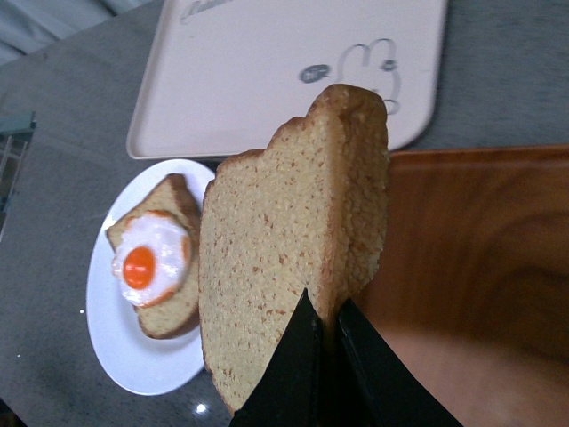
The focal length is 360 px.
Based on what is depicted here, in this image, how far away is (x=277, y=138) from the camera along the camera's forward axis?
0.12 meters

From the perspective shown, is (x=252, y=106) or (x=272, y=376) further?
(x=252, y=106)

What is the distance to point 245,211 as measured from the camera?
139 mm

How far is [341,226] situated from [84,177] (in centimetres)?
55.5

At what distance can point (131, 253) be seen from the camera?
0.35m

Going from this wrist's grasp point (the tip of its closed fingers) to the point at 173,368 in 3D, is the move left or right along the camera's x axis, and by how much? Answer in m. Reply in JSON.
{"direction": "left", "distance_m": 0.103}

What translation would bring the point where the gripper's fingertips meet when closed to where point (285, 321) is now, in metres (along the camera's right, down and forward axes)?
(-0.008, 0.008, 0.005)

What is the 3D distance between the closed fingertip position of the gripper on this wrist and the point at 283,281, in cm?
1.2

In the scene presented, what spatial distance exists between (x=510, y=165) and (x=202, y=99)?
12.88 inches

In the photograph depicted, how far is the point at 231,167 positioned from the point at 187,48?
0.38 meters

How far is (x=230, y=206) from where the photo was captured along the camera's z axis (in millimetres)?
154

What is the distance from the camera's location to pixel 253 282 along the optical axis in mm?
127

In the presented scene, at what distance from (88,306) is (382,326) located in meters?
0.33

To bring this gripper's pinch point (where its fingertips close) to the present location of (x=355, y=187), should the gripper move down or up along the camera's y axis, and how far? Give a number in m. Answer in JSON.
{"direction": "up", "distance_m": 0.030}

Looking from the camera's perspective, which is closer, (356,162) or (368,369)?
(368,369)

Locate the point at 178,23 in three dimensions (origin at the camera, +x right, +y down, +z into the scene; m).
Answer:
(-0.148, -0.269, 0.487)

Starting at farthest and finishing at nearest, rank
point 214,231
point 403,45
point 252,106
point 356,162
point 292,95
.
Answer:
point 252,106 > point 292,95 > point 403,45 > point 214,231 > point 356,162

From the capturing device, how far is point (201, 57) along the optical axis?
1.436 ft

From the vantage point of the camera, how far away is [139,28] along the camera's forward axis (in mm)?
552

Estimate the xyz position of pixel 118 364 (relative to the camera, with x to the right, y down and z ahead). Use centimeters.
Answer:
(-16.3, 14.4, 34.5)

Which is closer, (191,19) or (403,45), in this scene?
(403,45)

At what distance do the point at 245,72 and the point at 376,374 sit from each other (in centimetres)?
37.3

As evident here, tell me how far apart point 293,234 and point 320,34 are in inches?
11.60

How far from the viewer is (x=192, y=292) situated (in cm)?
31.4

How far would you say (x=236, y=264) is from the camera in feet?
0.47

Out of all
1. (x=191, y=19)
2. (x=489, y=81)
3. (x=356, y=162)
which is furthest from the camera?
(x=191, y=19)

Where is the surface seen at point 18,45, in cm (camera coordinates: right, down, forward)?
(-61.1, -39.4, 80.4)
